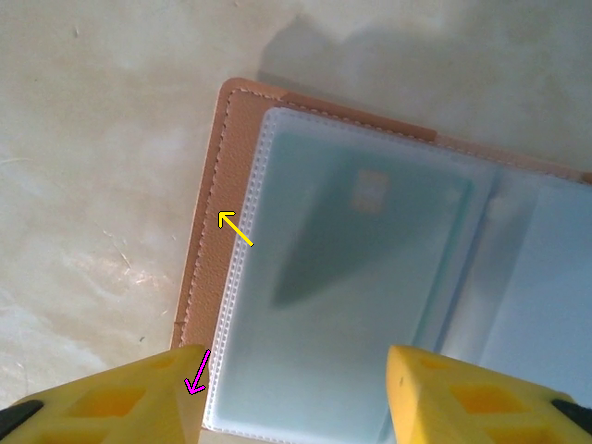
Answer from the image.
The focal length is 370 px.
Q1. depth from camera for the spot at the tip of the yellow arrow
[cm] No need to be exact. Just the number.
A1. 10

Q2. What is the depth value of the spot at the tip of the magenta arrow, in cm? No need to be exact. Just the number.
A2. 8

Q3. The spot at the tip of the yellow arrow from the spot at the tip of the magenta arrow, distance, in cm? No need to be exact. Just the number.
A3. 5

